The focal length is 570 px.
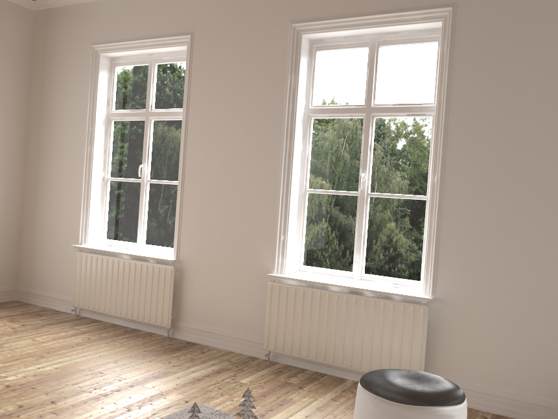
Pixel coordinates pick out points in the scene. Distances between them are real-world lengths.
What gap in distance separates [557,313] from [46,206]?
4.63 m

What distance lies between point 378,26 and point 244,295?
227 cm

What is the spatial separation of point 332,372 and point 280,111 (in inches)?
78.3

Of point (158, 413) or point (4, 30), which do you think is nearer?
point (158, 413)

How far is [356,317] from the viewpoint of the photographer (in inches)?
159

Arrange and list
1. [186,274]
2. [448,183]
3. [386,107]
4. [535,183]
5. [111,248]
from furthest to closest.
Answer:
1. [111,248]
2. [186,274]
3. [386,107]
4. [448,183]
5. [535,183]

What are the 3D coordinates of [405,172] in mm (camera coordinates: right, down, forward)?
(912, -270, 4190)

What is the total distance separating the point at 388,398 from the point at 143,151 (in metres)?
3.55

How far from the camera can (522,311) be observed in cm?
361

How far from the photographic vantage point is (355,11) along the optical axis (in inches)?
164

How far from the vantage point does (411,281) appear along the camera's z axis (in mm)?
4140

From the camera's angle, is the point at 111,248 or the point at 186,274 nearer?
the point at 186,274

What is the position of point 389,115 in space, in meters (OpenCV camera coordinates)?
(0.80, -0.69, 4.23)

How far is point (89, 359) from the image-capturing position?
4098mm

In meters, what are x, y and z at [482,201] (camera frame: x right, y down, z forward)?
(1.30, -0.05, 3.73)

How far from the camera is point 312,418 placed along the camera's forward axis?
11.0 feet

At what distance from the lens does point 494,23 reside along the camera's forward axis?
12.2 feet

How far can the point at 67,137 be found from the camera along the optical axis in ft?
18.4

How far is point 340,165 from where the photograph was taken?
4431 mm

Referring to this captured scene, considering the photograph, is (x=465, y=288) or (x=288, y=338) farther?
(x=288, y=338)

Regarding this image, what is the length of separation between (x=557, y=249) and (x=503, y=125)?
0.83 m

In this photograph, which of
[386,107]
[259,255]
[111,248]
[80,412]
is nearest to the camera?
[80,412]

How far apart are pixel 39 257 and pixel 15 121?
141 cm
